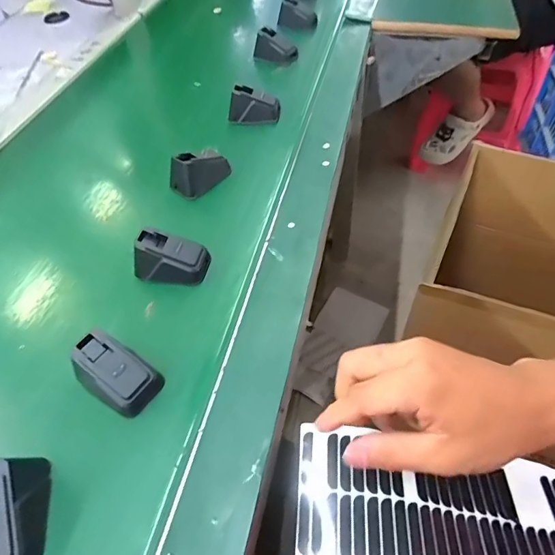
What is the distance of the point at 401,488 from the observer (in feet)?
0.95

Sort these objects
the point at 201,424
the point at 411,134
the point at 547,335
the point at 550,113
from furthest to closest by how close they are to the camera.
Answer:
the point at 411,134 → the point at 550,113 → the point at 547,335 → the point at 201,424

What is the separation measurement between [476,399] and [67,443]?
0.978ft

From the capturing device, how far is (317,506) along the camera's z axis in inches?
11.38

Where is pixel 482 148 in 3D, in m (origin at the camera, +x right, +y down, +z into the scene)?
(0.353, -0.223, 0.734)

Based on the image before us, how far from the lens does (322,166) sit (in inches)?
19.86

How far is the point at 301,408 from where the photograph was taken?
103.3 cm

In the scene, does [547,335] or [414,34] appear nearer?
[547,335]

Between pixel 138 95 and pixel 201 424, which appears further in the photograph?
pixel 138 95

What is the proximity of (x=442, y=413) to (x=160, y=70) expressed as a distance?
106.1 centimetres

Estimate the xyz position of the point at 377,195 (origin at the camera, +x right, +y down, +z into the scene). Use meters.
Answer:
(0.314, -0.259, 1.339)

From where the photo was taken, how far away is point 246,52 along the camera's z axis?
708 millimetres

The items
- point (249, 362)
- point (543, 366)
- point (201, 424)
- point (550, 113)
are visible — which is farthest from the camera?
point (550, 113)

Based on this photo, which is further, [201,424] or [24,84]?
[24,84]

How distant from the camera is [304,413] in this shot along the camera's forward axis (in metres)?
1.02

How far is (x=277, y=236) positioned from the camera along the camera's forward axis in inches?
17.10

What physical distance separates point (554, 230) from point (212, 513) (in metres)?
0.81

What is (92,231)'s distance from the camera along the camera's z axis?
4.043ft

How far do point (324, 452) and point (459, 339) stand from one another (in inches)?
14.78

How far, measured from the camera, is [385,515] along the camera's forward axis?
0.923ft

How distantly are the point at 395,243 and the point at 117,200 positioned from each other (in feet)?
2.75

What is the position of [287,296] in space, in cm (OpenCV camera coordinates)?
(0.9, 1.8, 38.6)

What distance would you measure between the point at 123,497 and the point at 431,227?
1242 millimetres
